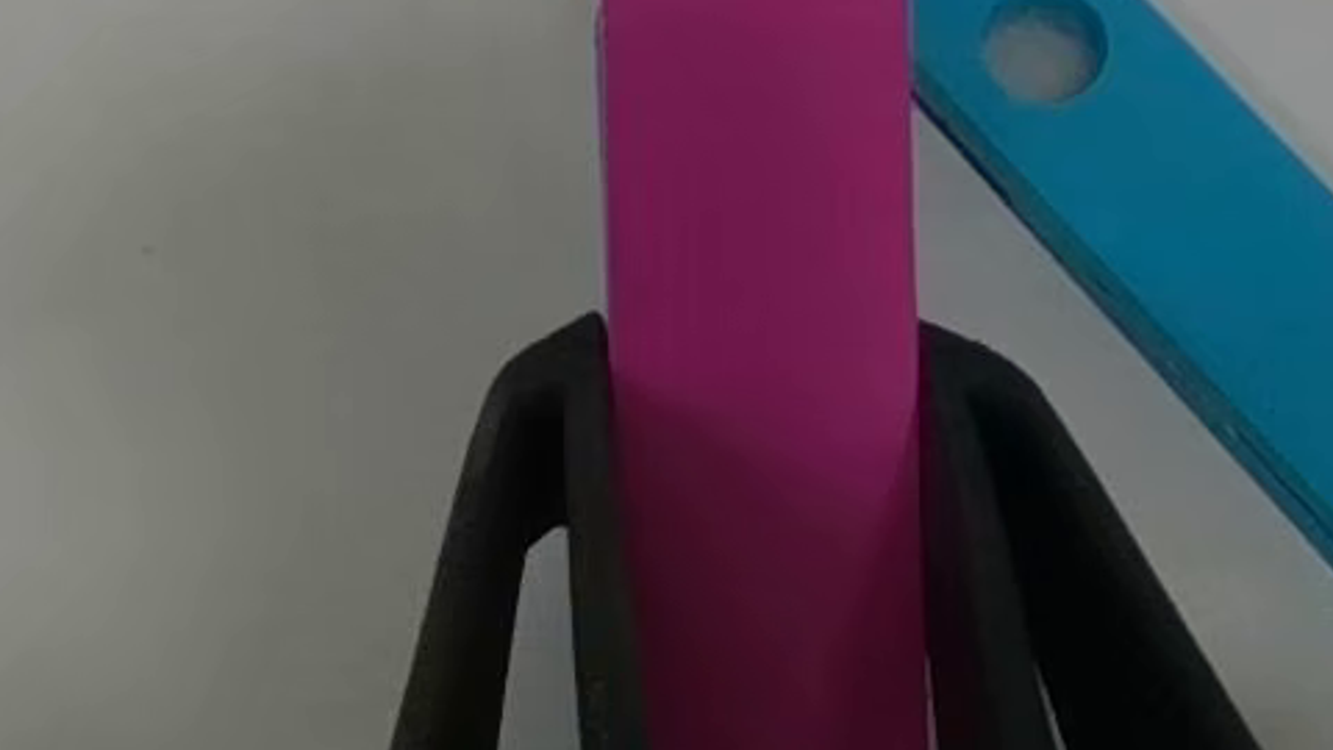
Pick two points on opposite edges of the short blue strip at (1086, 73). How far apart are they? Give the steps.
Actual size ≈ 2.0 cm
Edges: (980, 175), (1157, 7)
Size in the image = sqrt((1157 - 980)^2 + (175 - 7)^2) = 244 px
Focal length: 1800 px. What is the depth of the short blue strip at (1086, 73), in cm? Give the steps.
Distance = focal length * actual size / size in the image = 1800 * 2.0 / 244 = 14.8 cm
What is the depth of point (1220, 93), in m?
0.141
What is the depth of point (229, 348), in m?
0.145
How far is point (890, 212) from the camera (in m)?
0.114
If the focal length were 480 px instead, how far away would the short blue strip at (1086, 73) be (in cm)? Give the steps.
Distance = focal length * actual size / size in the image = 480 * 2.0 / 244 = 3.9 cm
